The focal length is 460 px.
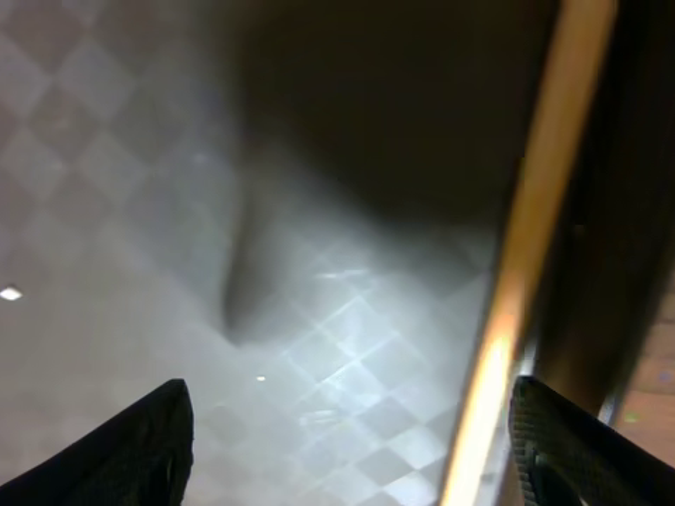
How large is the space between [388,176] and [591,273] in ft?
0.159

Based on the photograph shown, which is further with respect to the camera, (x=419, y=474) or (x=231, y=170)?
(x=419, y=474)

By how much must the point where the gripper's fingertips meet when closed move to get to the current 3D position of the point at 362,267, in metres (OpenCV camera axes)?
(0.005, -0.031, 0.007)

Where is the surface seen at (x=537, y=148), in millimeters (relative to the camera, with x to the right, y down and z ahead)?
(37, -20, 84)

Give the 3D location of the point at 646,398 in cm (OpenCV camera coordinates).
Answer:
(7.5, 3.5, 11.0)

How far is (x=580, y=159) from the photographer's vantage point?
0.284ft

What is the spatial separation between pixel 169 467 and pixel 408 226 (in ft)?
0.215

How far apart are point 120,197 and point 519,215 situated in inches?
3.35

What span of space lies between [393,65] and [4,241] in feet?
0.323

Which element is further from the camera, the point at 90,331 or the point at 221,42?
the point at 90,331

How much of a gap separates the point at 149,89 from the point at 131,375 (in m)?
0.075

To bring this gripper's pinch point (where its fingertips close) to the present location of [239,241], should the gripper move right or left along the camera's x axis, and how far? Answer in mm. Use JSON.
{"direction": "left", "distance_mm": 22}

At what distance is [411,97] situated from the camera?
0.086 meters

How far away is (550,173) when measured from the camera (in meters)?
0.086

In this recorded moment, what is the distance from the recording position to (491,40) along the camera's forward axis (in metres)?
0.080

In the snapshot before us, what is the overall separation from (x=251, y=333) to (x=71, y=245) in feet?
0.155

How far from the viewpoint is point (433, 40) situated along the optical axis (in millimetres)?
81

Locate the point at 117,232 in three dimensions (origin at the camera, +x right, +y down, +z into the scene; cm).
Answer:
(-5.0, -0.5, 10.4)

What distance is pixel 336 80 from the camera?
0.282ft

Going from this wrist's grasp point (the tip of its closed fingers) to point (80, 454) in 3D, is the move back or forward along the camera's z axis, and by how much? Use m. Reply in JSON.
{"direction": "back", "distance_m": 0.032}

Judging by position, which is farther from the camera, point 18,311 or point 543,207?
point 18,311

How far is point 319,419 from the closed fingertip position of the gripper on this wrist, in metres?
0.028

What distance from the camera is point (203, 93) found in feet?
0.294

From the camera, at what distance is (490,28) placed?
80 millimetres

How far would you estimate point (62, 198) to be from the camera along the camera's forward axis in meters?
0.102
